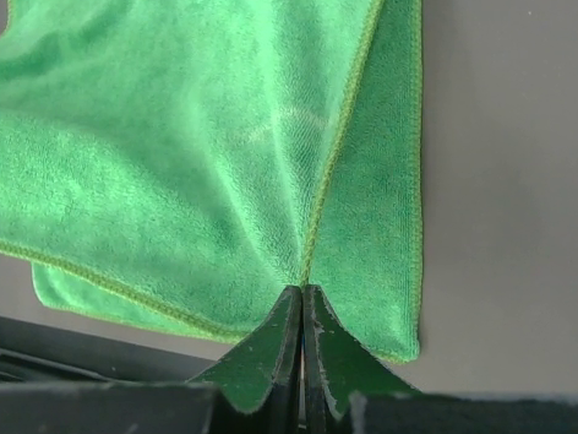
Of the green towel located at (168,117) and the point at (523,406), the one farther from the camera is the green towel located at (168,117).
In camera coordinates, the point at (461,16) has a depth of 23cm.
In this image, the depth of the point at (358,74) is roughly 25cm.
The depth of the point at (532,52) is 22cm.
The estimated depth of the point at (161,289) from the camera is 28cm.
